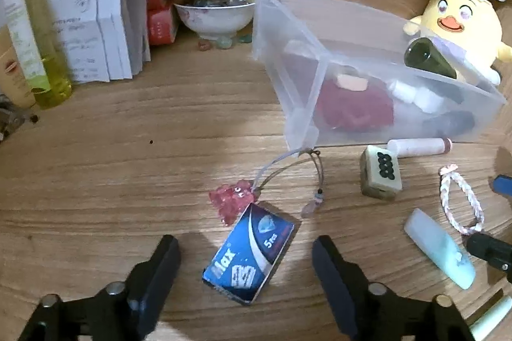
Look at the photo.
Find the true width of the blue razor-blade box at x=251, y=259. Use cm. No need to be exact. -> roughly 3cm
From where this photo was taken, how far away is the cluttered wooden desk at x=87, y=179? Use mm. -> roughly 145mm
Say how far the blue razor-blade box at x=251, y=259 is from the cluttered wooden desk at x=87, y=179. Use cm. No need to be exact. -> roughly 12cm
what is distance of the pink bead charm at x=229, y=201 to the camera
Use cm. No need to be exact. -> roughly 14cm
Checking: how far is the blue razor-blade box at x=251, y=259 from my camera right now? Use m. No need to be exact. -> roughly 0.12m
